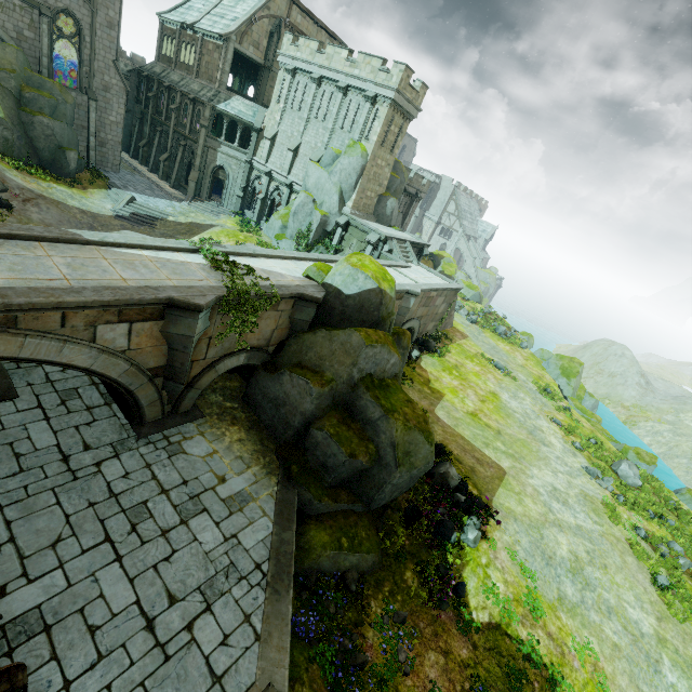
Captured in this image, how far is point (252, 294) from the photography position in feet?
38.2

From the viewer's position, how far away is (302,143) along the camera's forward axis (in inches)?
1244

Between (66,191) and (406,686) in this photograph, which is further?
(66,191)

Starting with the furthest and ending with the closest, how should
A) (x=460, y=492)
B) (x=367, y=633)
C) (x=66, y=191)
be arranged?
(x=66, y=191) → (x=460, y=492) → (x=367, y=633)

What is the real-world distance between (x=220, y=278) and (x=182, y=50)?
39.5 metres

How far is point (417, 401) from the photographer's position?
1983 cm

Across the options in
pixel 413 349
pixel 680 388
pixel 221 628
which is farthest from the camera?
pixel 680 388

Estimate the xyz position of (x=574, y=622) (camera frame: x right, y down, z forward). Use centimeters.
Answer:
(820, 991, 1241)

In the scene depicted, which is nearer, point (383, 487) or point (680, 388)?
point (383, 487)

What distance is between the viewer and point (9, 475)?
29.2 feet

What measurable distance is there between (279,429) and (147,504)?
4884 mm

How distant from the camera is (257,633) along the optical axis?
8.16m

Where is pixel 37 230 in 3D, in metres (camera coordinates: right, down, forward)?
(-8.58, -3.20, 9.62)

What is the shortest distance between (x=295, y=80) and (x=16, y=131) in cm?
2198

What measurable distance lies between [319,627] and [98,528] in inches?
255

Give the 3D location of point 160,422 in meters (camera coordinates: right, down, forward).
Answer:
(-6.33, 2.60, 11.80)

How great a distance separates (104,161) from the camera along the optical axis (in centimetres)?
3400

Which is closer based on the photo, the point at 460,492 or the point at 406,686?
the point at 406,686

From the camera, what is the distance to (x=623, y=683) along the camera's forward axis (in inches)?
450

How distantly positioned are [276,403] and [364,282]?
596 centimetres

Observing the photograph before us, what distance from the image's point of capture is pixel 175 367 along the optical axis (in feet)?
35.8

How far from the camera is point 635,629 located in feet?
42.5

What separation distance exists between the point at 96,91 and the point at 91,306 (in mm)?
35257
